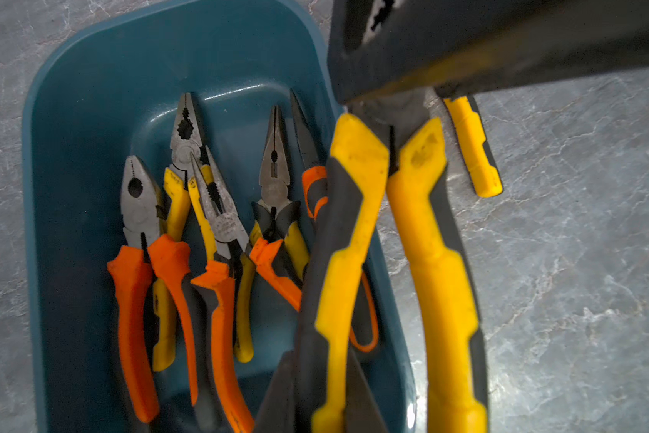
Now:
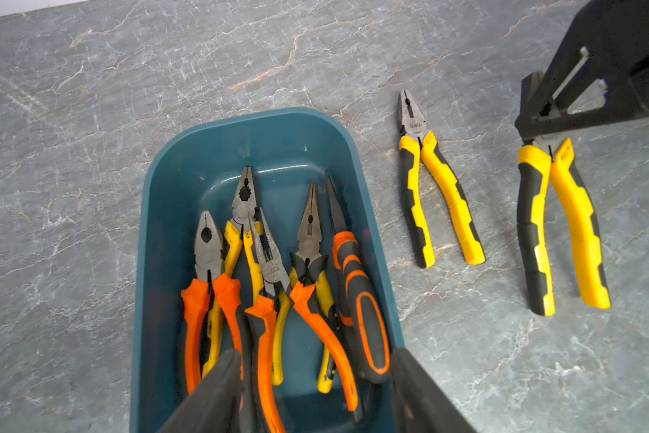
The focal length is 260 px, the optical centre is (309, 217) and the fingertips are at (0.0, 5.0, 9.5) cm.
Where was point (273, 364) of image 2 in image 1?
[238, 340]
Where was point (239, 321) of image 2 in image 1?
[186, 294]
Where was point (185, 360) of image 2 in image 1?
[119, 346]
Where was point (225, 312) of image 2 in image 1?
[167, 284]
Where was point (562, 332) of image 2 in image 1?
[594, 271]
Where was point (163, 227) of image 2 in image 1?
[78, 182]
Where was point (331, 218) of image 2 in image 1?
[300, 152]
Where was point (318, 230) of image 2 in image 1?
[286, 170]
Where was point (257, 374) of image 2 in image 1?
[211, 357]
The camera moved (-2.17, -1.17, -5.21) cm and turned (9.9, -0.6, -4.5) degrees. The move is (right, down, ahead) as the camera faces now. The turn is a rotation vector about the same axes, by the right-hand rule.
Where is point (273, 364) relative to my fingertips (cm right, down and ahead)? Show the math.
Same point in image 1: (238, 340)
Lens distortion: small
With the camera's turn undone = (238, 340) rotated by (-9.9, 0.6, 4.5) degrees = (221, 393)
Shift in x = 221 - 273 = -52 px
Pixels from centre = 221 - 309 = -88 px
Depth = (focal length * move right - pixels from centre * move ahead) / shift = (260 * (-2.17) - (-88) * (-5.21)) / (-52) = (-564.2 - 458.48) / (-52) = -1022.68 / (-52) = 19.7 cm
Right of the camera ≈ -2.8 cm
Down from the camera ≈ 10.6 cm
From the fingertips = (right, down, depth) - fingertips = (-2.8, 10.6, 19.7) - (0.0, 5.0, 9.5) = (-2.8, 5.6, 10.2) cm
If I closed now, would that point be between the fingertips? no
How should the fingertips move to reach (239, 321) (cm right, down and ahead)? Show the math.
Same point in image 1: (186, 294)
Lens distortion: small
With the camera's turn undone = (186, 294) rotated by (-9.9, 0.6, 4.5) degrees = (173, 335)
Shift in x = 173 - 239 = -66 px
Pixels from centre = 173 - 309 = -136 px
Depth = (focal length * move right - pixels from centre * move ahead) / shift = (260 * (-2.17) - (-136) * (-5.21)) / (-66) = (-564.2 - 708.56) / (-66) = -1272.76 / (-66) = 19.3 cm
Right of the camera ≈ -5.2 cm
Down from the camera ≈ 7.3 cm
From the fingertips = (right, down, depth) - fingertips = (-5.2, 7.3, 19.3) - (0.0, 5.0, 9.5) = (-5.2, 2.3, 9.8) cm
If I closed now, would that point be between the fingertips? no
